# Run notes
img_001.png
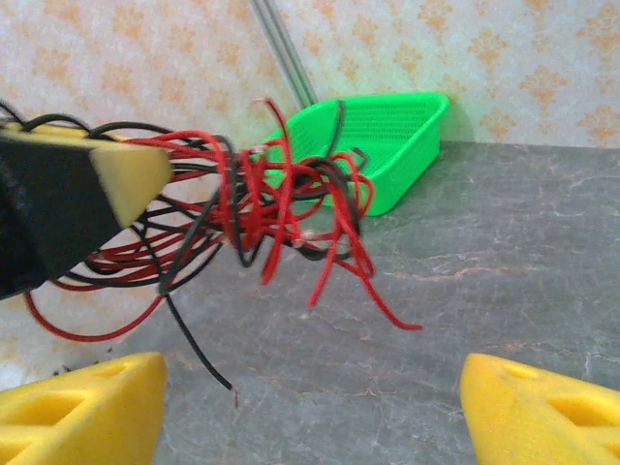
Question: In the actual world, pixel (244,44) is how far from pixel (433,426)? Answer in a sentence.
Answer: The straight-line distance between pixel (244,44) and pixel (433,426) is 75.2 cm.

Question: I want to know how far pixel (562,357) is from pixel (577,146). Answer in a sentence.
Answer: Pixel (562,357) and pixel (577,146) are 34.7 cm apart.

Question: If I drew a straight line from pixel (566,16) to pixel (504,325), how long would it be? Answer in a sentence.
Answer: A straight line from pixel (566,16) to pixel (504,325) would be 38.0 cm long.

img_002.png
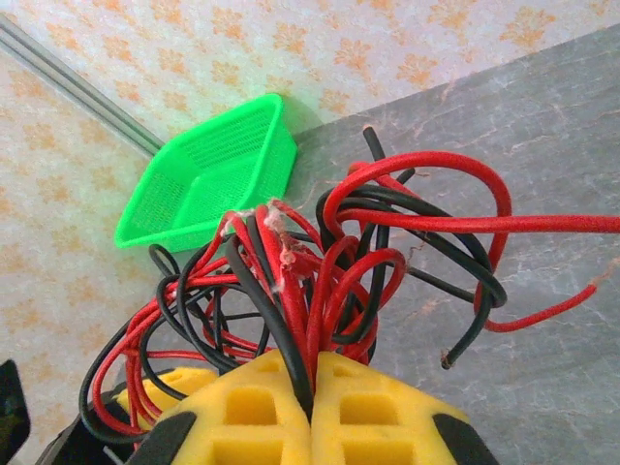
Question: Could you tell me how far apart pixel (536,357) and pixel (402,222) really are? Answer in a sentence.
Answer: The actual distance between pixel (536,357) and pixel (402,222) is close to 29.6 cm.

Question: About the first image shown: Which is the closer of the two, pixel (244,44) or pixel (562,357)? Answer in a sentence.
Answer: Out of pixel (244,44) and pixel (562,357), closest to the camera is pixel (562,357).

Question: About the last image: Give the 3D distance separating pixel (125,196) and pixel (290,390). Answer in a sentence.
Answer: The straight-line distance between pixel (125,196) and pixel (290,390) is 81.4 cm.

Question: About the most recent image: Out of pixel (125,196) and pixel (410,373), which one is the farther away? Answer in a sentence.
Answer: Of pixel (125,196) and pixel (410,373), the one with the larger depth is pixel (125,196).

